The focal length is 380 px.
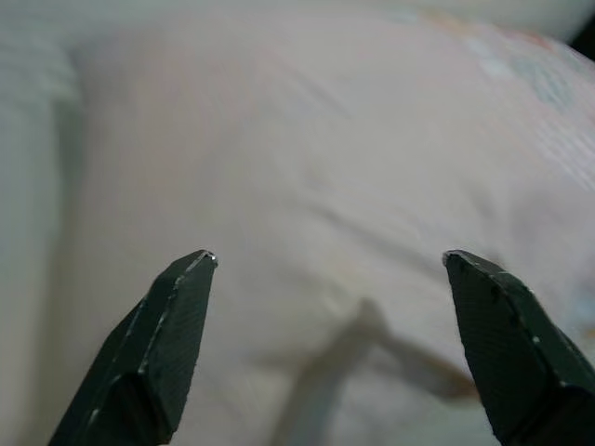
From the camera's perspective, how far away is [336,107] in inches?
8.87

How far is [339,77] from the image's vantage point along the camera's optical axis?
0.793 ft

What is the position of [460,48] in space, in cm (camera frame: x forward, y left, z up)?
(30.3, -12.8, 13.9)

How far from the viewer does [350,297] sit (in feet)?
0.530

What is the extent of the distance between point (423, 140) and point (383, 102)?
0.114 feet

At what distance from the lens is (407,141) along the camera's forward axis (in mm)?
225

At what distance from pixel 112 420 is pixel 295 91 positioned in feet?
0.654

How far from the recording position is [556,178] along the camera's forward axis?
0.814 feet

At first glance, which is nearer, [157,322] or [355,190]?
[157,322]

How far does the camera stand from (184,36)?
26.0 cm

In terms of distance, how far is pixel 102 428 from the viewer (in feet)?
0.204

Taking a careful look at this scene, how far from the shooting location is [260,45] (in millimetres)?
249

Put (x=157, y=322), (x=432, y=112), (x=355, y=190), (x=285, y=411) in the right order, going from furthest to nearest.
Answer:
(x=432, y=112) → (x=355, y=190) → (x=285, y=411) → (x=157, y=322)

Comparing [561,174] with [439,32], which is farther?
[439,32]

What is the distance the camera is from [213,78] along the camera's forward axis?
0.748 ft

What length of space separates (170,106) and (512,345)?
7.98 inches

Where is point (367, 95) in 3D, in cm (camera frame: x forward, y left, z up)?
(23.7, -4.2, 7.9)

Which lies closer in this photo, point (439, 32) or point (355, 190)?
point (355, 190)

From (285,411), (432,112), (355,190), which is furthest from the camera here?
(432,112)

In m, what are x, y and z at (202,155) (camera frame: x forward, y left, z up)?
(0.197, 0.051, 0.035)

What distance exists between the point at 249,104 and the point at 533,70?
249mm

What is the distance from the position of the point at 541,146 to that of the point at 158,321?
0.272 metres
